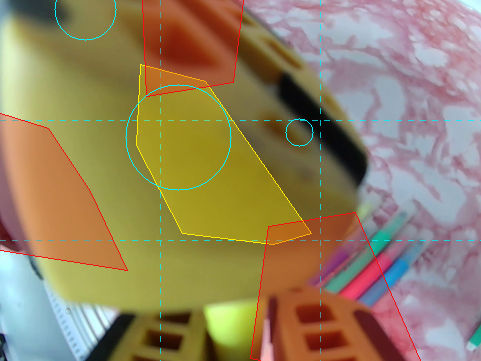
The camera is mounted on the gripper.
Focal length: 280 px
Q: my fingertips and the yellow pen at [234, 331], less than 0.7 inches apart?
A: No
